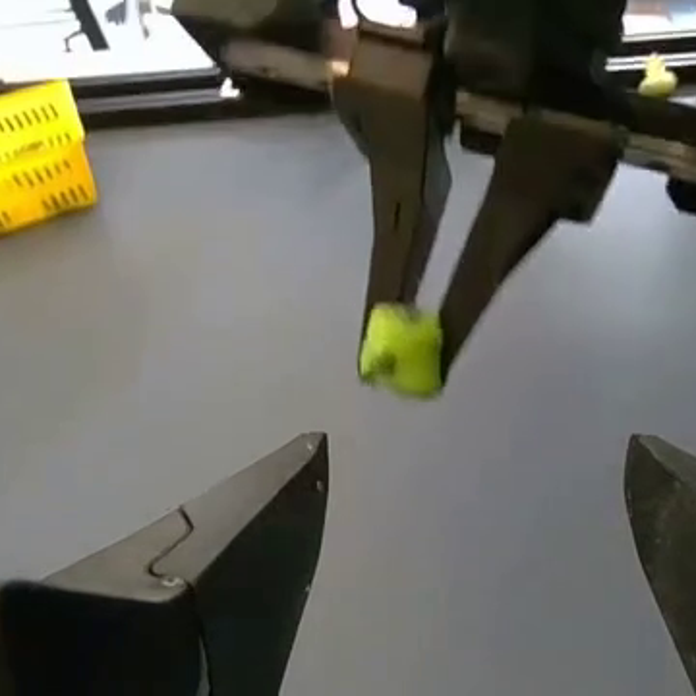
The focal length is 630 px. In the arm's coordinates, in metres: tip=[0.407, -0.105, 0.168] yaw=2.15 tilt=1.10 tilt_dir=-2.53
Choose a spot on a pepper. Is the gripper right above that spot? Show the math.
Pepper: pixel (403, 352)
Going straight down, the gripper lands: below the image
Offset right in the image ≈ -0.017 m
Offset up in the image ≈ 0.052 m
Image right, in the arm's axes = (cos(yaw), sin(yaw)) = (cos(2.15), sin(2.15)) = (-0.547, 0.837)
Image up, in the arm's axes = (-sin(yaw), cos(yaw)) = (-0.837, -0.547)
Move = offset right × image right + offset up × image up = -0.017 × (-0.547, 0.837) + 0.052 × (-0.837, -0.547) = (-0.034, -0.043) m
Goal = tip + move = (0.407, -0.105) + (-0.034, -0.043) = (0.373, -0.148) m
Distance to move = √((-0.034)² + (-0.043)²) = 0.055 m
Lined up (within 0.02 m)? 0.055 ≥ 0.02, so no
